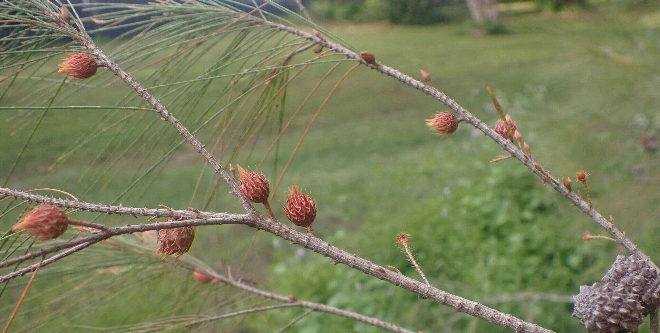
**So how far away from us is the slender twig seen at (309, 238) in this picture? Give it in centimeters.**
14.3 centimeters.

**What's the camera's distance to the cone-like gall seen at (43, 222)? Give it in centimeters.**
12.5 centimeters.

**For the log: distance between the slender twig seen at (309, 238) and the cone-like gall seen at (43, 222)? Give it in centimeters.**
5.1 centimeters.

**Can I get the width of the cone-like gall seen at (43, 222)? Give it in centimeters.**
0.7 centimeters.

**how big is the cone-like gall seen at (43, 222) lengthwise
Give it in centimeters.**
1.0 centimeters.

